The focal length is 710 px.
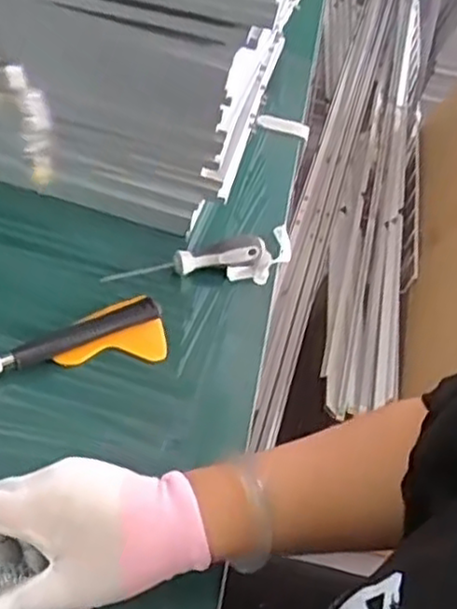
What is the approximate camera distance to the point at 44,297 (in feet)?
2.75

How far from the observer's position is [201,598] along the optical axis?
0.51m

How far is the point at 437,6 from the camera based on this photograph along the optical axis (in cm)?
163.8

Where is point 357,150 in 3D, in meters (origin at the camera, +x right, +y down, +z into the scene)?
(0.188, -0.226, 1.084)

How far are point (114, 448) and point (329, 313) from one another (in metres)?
0.36

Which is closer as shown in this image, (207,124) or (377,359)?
(207,124)

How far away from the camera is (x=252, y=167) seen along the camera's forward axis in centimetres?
86.6

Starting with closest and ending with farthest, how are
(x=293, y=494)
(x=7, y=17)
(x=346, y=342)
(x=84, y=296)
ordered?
(x=293, y=494), (x=7, y=17), (x=84, y=296), (x=346, y=342)

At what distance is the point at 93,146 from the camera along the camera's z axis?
2.162 feet

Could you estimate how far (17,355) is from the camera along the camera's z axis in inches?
22.20

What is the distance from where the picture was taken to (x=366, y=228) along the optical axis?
1.03m

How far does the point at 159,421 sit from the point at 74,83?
464 millimetres

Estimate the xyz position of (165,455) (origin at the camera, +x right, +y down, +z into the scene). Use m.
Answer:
(-0.088, 0.211, 0.978)

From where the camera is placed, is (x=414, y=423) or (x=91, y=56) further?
(x=91, y=56)

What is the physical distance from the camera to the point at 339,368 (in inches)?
41.60

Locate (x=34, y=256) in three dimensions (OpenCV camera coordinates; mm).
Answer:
(-221, -55, 800)

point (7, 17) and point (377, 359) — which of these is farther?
point (377, 359)

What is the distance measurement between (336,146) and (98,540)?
82.5 cm

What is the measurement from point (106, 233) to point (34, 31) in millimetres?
226

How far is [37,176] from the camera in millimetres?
279

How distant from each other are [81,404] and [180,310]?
23.4cm

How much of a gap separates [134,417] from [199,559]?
1.711 feet

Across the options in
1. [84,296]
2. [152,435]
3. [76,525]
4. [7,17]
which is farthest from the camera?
[152,435]
